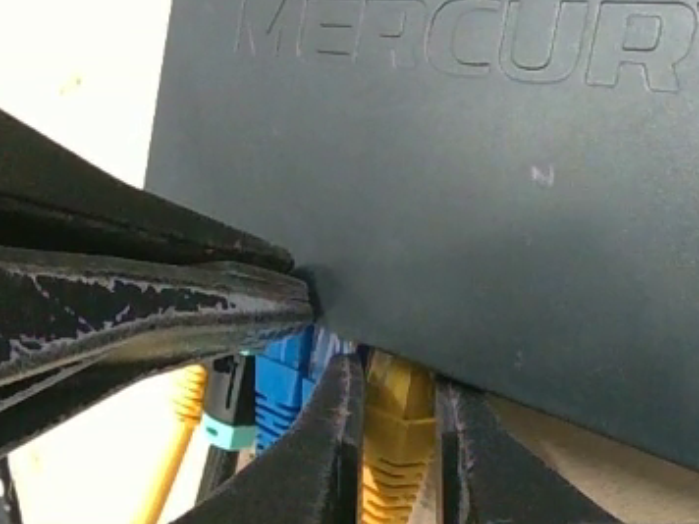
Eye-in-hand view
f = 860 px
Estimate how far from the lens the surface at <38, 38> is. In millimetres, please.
About 276 millimetres.
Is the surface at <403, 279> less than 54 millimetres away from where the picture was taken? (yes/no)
No.
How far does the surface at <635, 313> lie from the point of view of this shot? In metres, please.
About 0.105 metres.
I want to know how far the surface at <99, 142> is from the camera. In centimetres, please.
About 24.8 centimetres.
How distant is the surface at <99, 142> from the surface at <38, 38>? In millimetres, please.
About 53 millimetres.
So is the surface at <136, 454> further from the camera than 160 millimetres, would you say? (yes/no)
Yes.
